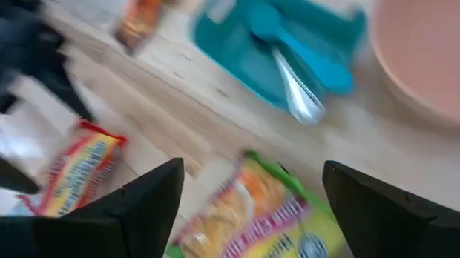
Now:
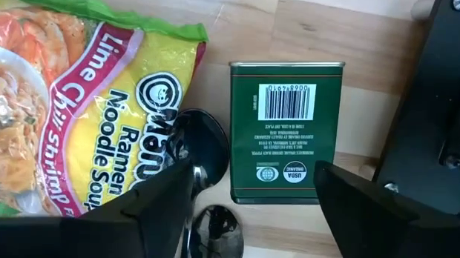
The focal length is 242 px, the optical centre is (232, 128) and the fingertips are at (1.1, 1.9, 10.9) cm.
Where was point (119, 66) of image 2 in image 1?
[295, 223]
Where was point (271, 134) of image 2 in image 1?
out of view
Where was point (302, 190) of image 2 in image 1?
out of view
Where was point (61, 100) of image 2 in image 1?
[257, 225]
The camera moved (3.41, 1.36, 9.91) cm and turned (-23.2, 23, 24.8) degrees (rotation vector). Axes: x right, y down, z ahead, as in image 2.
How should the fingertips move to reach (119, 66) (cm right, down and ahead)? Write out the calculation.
Match in image 1: (295, 223)
Lens distortion: small
With the camera's turn undone = (295, 223) rotated by (23.2, -23, -24.8) degrees = (208, 109)
Disparity in x = 208 − 119 = 89 px
Pixels from centre = 208 − 232 = -24 px
Depth = (focal length × move right − pixels from centre × move ahead) / disparity = (242 × 3.41 − (-24) × 9.91) / 89 = (825.22 − (-237.84)) / 89 = 1063.06 / 89 = 11.9 cm
Right of the camera = (x − centre x) × depth / focal length = (119 − 232) × 11.9 / 242 = -5.6 cm
Down from the camera = (y − centre y) × depth / focal length = (66 − 128) × 11.9 / 242 = -3.0 cm
From the fingertips = (right, down, depth) − fingertips = (-5.6, -3.0, 11.9) − (1.1, 1.9, 10.9) = (-6.7, -4.9, 1.0) cm
Is that point where the fingertips would close? no
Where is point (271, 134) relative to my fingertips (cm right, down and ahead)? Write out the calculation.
Match in image 1: out of view, so can't triangulate
Depth by eye ≈ 13.0 cm
Right of the camera = (x − centre x) × depth / focal length = (271 − 232) × 13.0 / 242 = 2.1 cm
Down from the camera = (y − centre y) × depth / focal length = (134 − 128) × 13.0 / 242 = 0.3 cm
From the fingertips = (right, down, depth) − fingertips = (2.1, 0.3, 13.0) − (1.1, 1.9, 10.9) = (1.0, -1.6, 2.1) cm
Is that point where the fingertips would close? no
